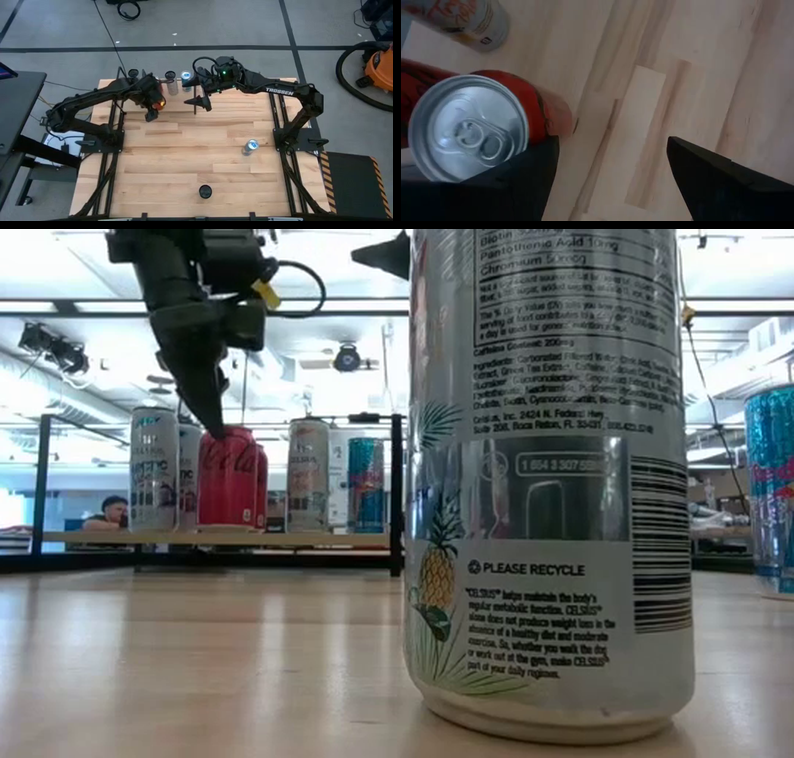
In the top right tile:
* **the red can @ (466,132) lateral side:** Left
